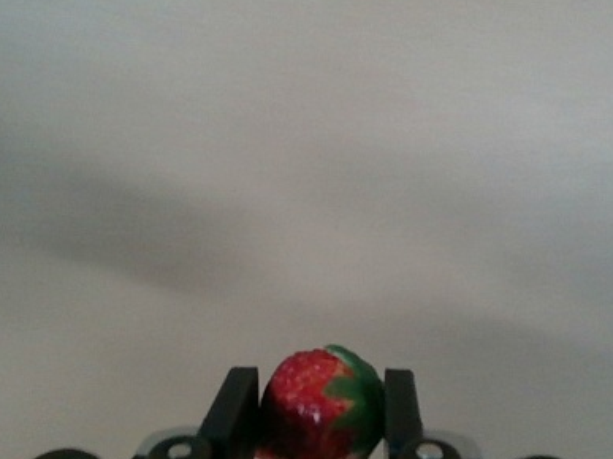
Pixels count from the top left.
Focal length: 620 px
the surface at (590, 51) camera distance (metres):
0.244
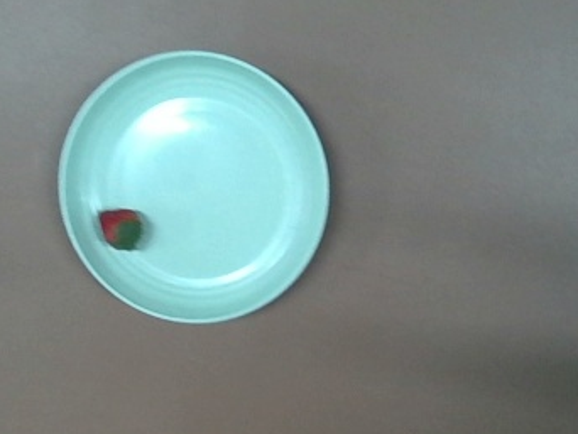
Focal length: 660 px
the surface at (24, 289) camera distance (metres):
0.518
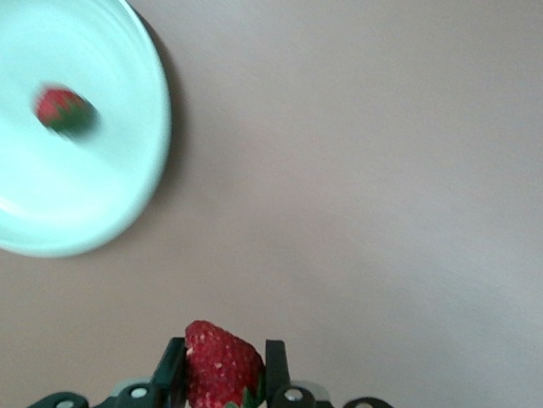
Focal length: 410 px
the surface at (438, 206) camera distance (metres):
0.285
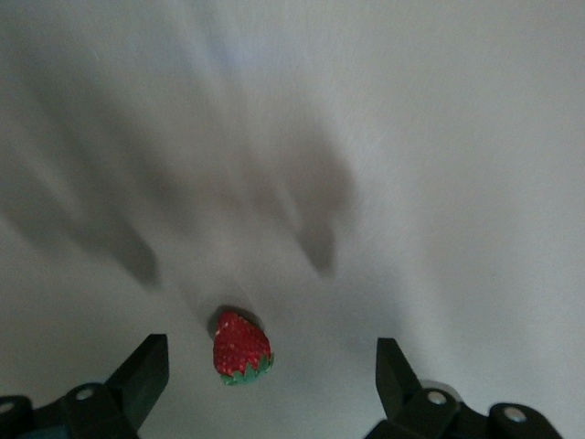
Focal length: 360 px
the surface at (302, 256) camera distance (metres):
0.181
